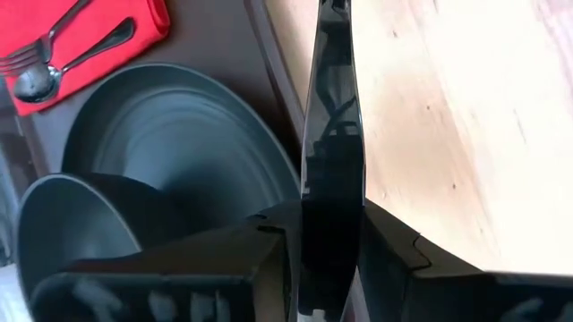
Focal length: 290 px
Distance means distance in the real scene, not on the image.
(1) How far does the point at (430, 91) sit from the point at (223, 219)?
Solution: roughly 15.9 cm
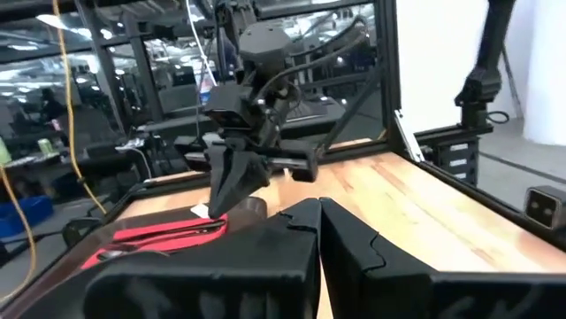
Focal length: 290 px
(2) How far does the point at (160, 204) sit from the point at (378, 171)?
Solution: roughly 53.0 cm
